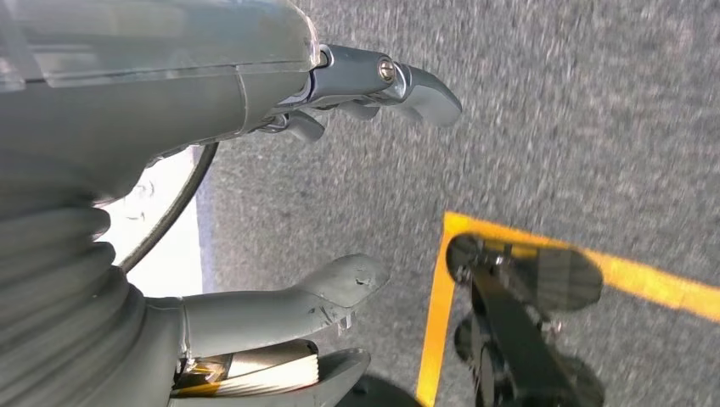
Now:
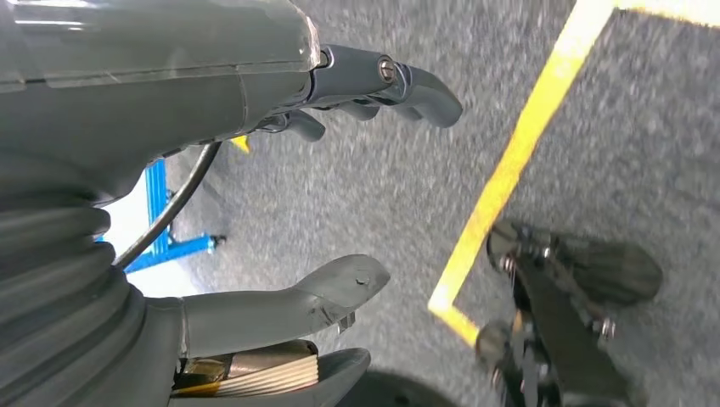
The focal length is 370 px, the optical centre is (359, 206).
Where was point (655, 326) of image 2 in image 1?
[599, 329]
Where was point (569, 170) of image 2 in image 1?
[526, 185]
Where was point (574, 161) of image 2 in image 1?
[530, 177]
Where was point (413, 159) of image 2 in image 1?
[381, 171]
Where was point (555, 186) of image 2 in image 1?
[514, 200]
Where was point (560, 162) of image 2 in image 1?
[518, 177]
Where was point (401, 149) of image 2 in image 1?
[369, 160]
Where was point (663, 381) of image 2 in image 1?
[606, 378]
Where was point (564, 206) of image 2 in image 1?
[521, 218]
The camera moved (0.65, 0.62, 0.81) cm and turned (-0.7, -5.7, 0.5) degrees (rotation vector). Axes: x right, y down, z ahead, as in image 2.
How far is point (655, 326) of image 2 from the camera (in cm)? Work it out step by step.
Same point in image 1: (599, 329)
Lens distortion: small
Corrected for the turn = (599, 329) rotated by (0.7, 5.7, -0.5) degrees = (655, 331)
Disparity in y = 331 - 326 = 5 px, too small to triangulate
Estimated depth ≈ 28.9 cm
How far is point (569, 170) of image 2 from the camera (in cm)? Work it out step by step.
Same point in image 1: (526, 185)
Lens distortion: small
Corrected for the turn = (526, 185) rotated by (0.7, 5.7, -0.5) degrees = (572, 178)
Disparity in y = 178 - 170 = 8 px, too small to triangulate
Estimated depth ≈ 30.9 cm
